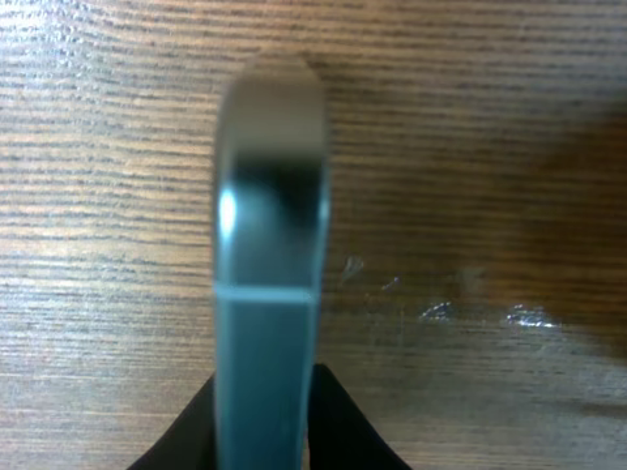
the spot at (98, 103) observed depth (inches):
3.5
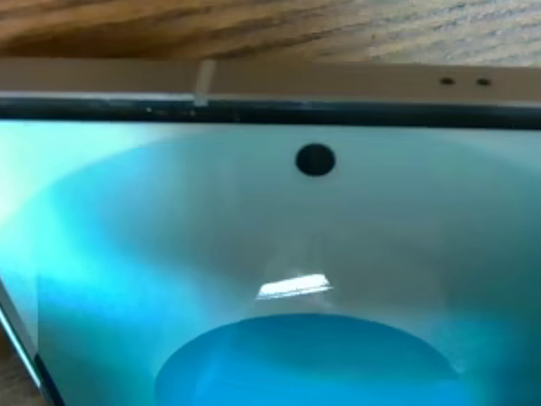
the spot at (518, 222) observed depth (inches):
2.2
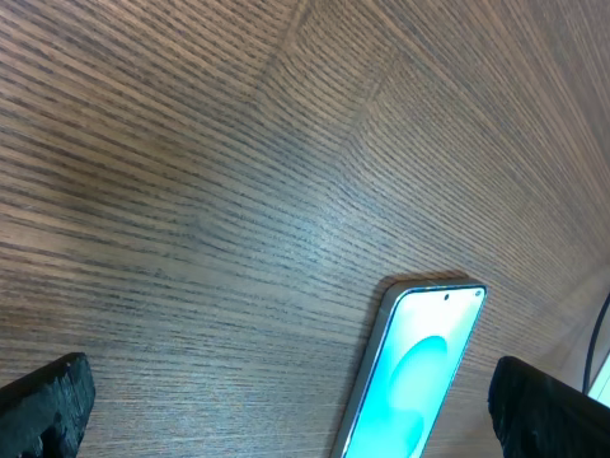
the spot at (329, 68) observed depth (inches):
4.8
